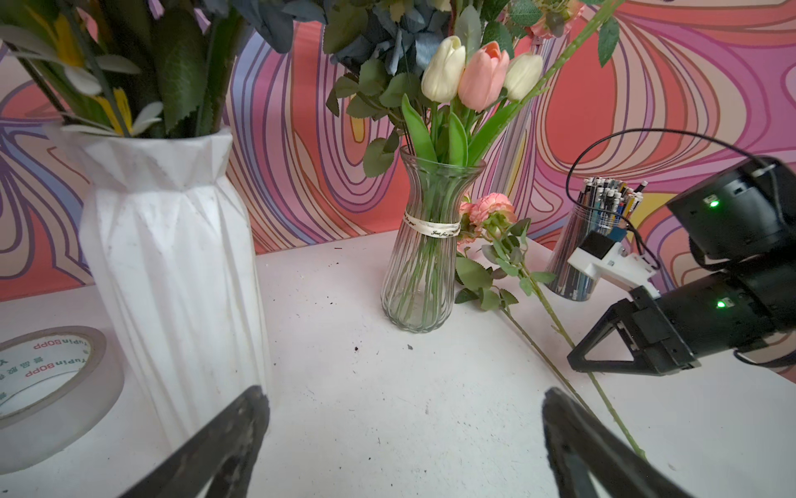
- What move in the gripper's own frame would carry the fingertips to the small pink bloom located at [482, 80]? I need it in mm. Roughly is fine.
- 63 mm to the right, then 97 mm up, then 180 mm forward.
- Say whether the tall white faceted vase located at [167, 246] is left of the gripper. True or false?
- True.
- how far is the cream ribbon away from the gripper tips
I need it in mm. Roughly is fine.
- 237 mm.
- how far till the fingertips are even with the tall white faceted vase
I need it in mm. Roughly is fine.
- 58 mm.
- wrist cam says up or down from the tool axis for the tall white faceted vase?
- Up.
